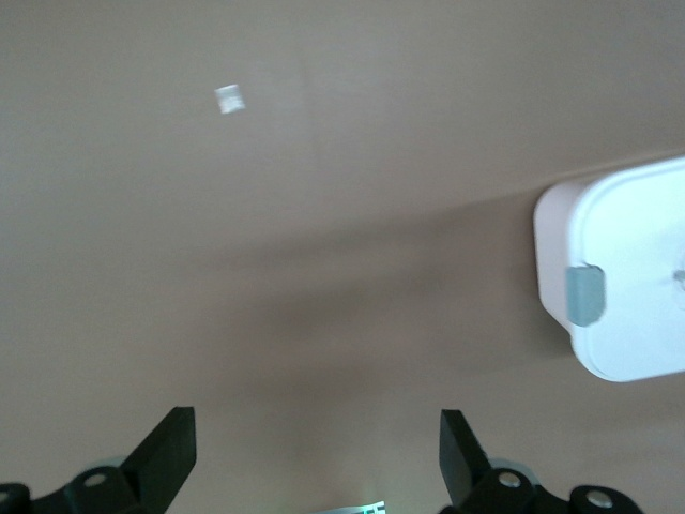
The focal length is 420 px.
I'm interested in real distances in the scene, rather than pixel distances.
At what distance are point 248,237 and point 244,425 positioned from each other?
0.950ft

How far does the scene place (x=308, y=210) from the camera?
53.7cm

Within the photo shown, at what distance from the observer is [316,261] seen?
0.56m

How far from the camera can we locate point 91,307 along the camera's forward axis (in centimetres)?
55.9

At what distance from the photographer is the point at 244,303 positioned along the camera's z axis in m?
0.57

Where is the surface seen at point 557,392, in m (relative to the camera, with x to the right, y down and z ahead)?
(0.325, 0.201, 0.633)

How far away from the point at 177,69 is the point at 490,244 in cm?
45.1

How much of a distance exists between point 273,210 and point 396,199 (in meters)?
0.16

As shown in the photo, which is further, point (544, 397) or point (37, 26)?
point (544, 397)

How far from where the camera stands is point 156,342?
0.58 m

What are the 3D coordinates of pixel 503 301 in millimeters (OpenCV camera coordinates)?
(223, 56, 586)

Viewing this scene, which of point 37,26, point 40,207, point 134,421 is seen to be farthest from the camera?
point 134,421

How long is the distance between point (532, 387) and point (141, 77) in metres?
0.68

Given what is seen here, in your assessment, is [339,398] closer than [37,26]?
No

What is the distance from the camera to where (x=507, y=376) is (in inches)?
24.42

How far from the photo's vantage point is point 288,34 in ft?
1.57

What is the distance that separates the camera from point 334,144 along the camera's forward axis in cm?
51.6

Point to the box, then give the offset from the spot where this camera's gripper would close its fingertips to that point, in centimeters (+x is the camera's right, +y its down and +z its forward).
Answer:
[632,246], offset (30.3, -7.7, 25.6)
